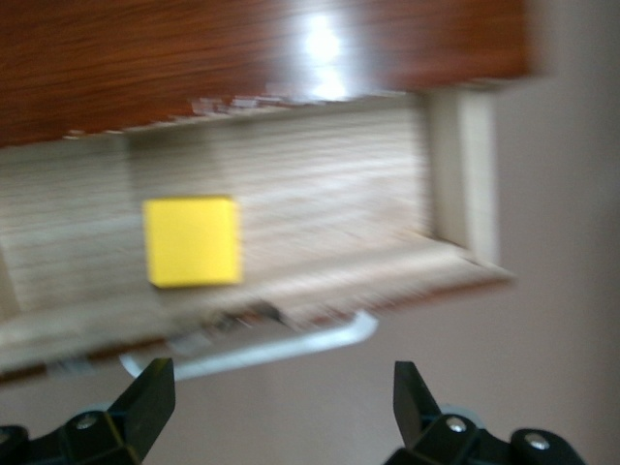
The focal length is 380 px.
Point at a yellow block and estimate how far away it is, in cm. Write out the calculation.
Pixel: (190, 232)
Edge pixels: (146, 244), (238, 238)
Span in the image = sqrt((238 - 146)^2 + (244 - 238)^2) = 92 px
Physical span: about 4.9 cm
Distance from the camera = focal length * physical span / span in the image = 380 * 4.9 / 92 = 20.2 cm
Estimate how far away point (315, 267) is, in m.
0.249
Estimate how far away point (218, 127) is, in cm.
24.0
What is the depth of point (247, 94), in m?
0.164
